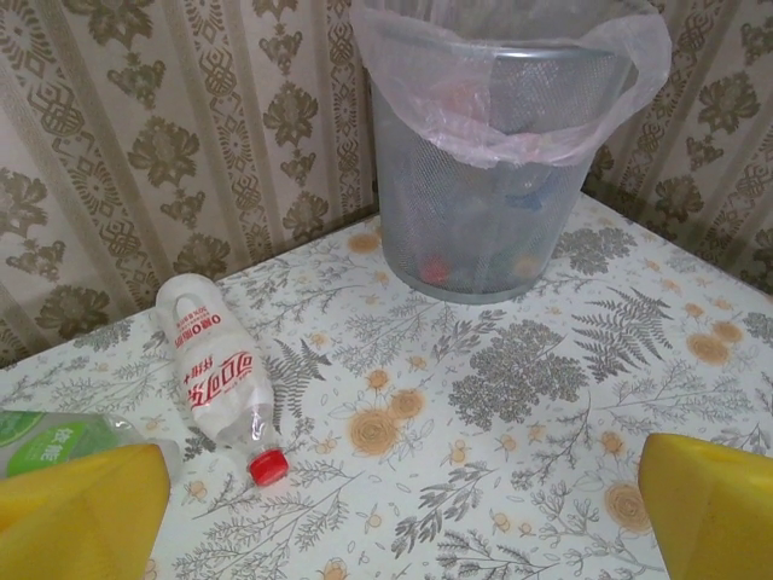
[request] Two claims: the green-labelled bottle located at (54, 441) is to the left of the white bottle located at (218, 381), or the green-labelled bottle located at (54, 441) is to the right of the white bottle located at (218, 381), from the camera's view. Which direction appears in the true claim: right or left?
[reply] left
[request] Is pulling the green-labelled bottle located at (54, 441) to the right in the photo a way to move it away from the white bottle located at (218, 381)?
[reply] no
